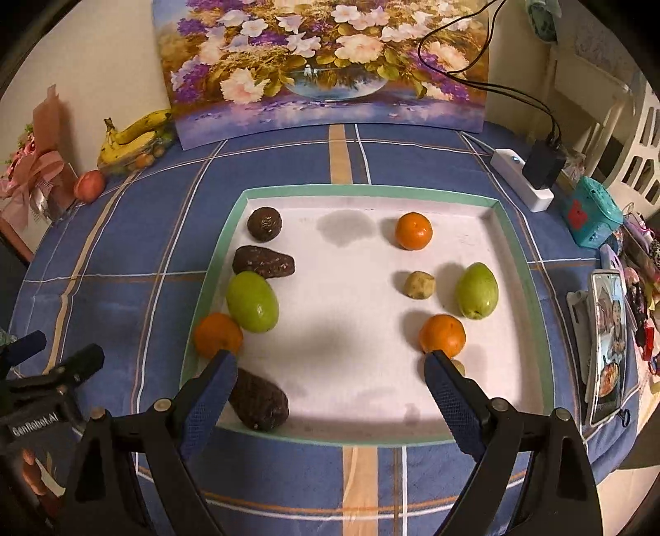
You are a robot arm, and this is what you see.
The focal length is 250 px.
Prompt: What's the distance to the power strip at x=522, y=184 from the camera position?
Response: 26.4 cm

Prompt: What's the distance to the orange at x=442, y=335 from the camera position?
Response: 16.3 cm

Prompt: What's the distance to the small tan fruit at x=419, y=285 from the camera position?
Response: 19.3 cm

